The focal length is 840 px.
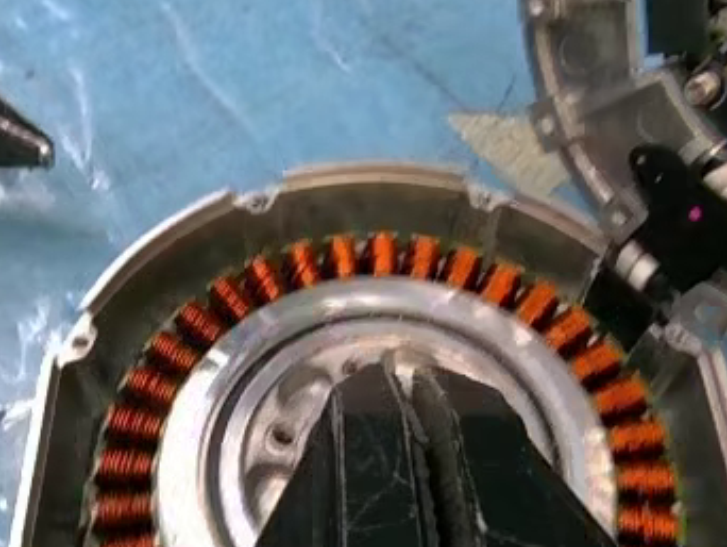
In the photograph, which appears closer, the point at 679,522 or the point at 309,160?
the point at 679,522

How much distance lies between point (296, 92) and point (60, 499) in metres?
0.106

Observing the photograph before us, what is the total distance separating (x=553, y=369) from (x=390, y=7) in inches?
4.44

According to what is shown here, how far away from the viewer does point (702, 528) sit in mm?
108

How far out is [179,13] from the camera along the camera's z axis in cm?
19.6

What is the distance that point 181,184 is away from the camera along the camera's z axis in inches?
6.62

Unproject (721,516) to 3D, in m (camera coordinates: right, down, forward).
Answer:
(0.044, 0.030, 0.105)

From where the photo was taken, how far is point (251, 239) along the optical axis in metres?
0.127

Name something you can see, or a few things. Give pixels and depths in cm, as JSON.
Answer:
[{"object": "motor housing", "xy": [122, 435], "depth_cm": 11.1}]

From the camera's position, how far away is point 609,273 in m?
0.122

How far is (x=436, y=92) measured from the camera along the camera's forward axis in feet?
0.601

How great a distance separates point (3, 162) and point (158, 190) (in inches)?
1.19

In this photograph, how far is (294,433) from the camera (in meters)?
0.110

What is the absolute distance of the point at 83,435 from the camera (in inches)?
4.39

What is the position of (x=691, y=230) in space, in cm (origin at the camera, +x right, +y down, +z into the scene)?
(4.2, -0.5, 11.0)

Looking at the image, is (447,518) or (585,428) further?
(585,428)

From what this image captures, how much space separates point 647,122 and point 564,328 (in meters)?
0.030

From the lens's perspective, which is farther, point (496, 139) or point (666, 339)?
point (496, 139)
